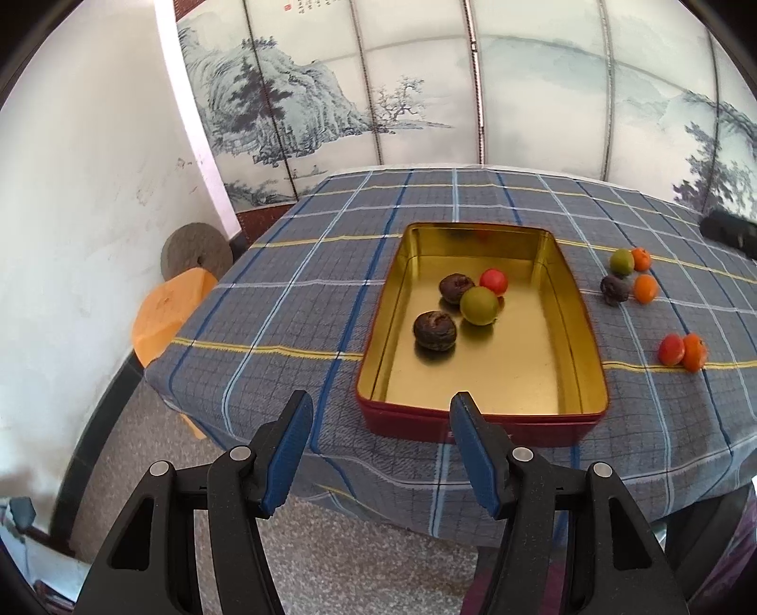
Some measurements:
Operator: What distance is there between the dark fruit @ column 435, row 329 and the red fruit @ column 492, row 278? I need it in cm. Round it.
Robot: 9
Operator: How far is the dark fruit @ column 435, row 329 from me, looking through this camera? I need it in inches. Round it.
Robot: 10
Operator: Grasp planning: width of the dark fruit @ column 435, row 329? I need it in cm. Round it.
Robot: 4
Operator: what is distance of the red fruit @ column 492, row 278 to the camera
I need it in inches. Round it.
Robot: 11
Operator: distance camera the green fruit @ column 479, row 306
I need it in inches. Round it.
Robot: 10
